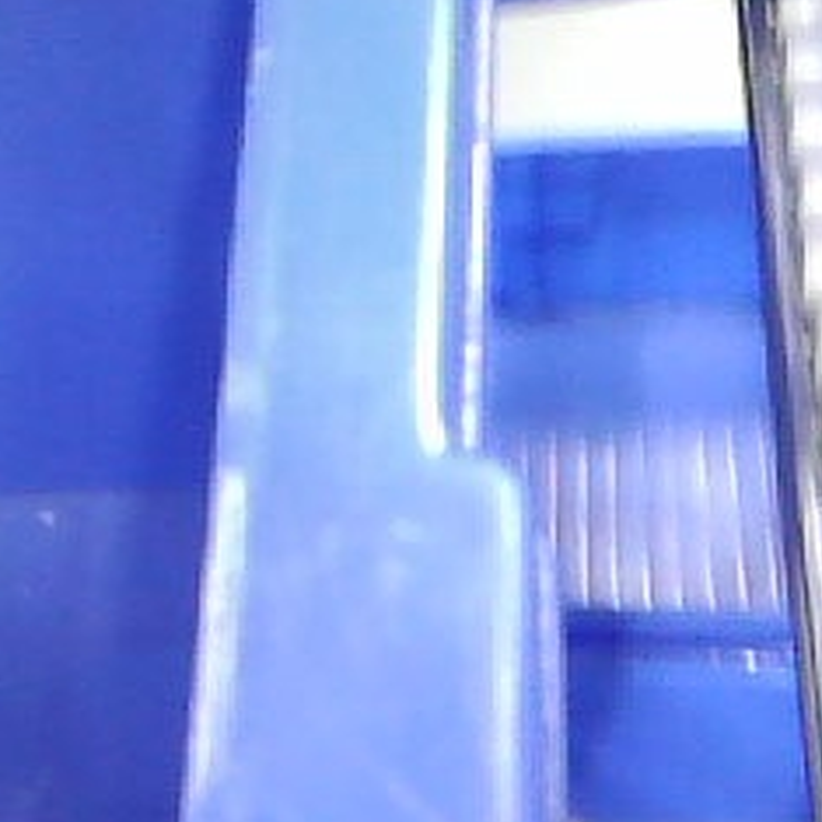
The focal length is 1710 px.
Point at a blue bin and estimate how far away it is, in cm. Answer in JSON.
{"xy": [351, 561], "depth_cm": 10.9}
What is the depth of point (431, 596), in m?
0.107
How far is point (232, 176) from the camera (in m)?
0.255
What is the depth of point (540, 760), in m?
0.102
